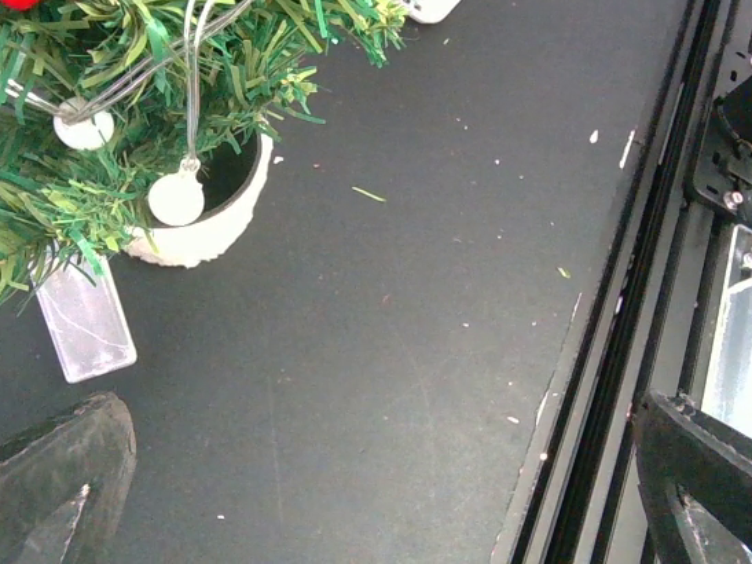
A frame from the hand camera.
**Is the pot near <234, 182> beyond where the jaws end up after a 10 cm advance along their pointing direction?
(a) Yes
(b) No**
a

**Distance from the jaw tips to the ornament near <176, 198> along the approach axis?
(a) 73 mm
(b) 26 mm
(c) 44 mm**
a

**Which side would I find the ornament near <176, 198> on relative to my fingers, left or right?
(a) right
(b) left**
b

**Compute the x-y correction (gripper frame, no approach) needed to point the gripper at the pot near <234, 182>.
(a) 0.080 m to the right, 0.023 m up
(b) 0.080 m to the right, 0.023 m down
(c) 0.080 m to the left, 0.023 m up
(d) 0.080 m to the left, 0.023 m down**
d

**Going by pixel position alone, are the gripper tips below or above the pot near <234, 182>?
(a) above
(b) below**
b

